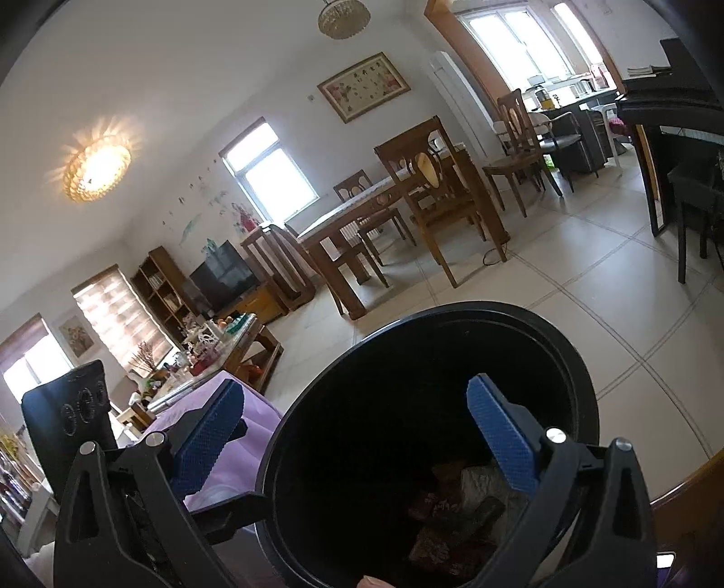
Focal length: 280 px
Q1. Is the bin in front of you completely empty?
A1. No, there are items at the bottom.

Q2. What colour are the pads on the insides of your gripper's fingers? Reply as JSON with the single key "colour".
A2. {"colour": "blue"}

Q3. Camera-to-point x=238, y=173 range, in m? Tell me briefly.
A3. Looking through the camera, point x=238, y=173 is about 3.31m away.

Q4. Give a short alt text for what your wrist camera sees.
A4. Gripper over a bin in a home's living and dining area

